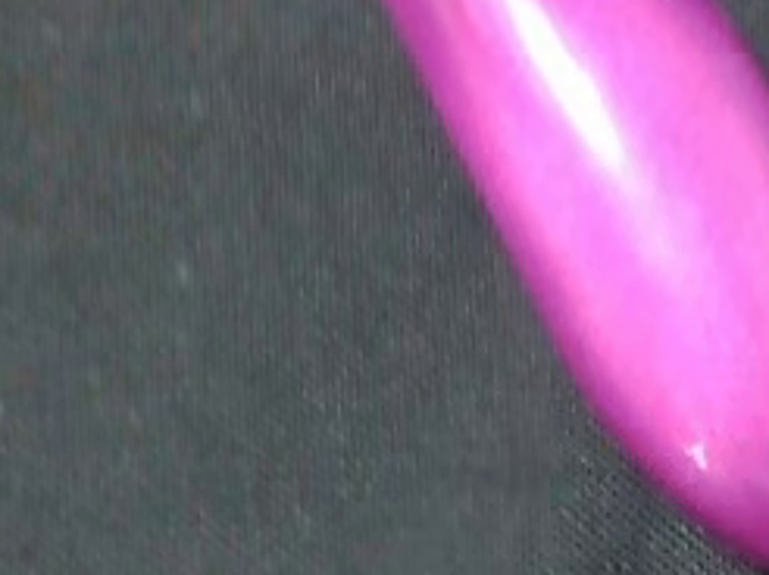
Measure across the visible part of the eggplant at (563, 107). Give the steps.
Real size ≈ 4.8 cm
Edges: (465, 160), (727, 21)
Size in pixels = √((727 - 465)² + (160 - 21)²) = 297 px
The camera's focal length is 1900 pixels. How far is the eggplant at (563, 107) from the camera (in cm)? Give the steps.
Distance = focal length × real size / size in pixels = 1900 × 4.8 / 297 = 30.7 cm
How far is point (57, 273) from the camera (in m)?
0.330
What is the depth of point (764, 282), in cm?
29.3
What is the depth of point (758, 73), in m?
0.302
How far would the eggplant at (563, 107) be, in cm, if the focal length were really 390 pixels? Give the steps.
Distance = focal length × real size / size in pixels = 390 × 4.8 / 297 = 6.3 cm
